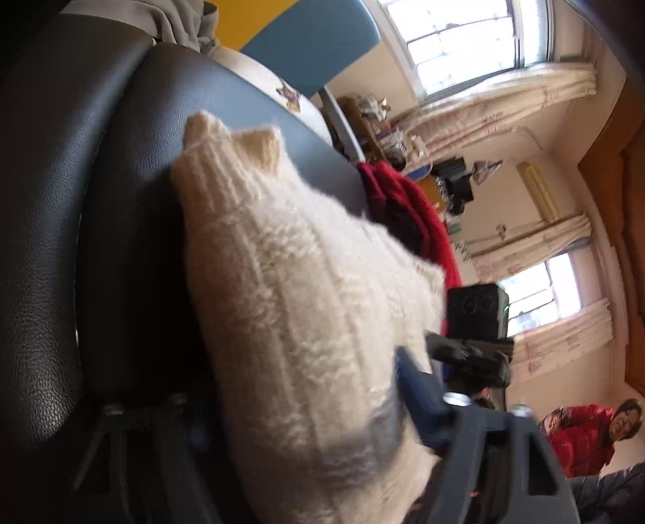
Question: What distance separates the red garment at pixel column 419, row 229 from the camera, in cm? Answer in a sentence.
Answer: The camera sees the red garment at pixel column 419, row 229 at a depth of 44.8 centimeters.

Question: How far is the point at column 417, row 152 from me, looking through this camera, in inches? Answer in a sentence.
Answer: Relative to the camera, the point at column 417, row 152 sits at a depth of 51.8 inches.

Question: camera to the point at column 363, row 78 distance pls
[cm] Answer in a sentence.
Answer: The point at column 363, row 78 has a depth from the camera of 99.4 centimeters.

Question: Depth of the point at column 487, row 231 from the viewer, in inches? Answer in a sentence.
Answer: The camera sees the point at column 487, row 231 at a depth of 96.2 inches.

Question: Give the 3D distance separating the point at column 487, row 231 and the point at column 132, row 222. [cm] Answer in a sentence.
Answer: The 3D distance between the point at column 487, row 231 and the point at column 132, row 222 comes to 323.0 centimeters.

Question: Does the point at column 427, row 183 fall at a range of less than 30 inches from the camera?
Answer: no

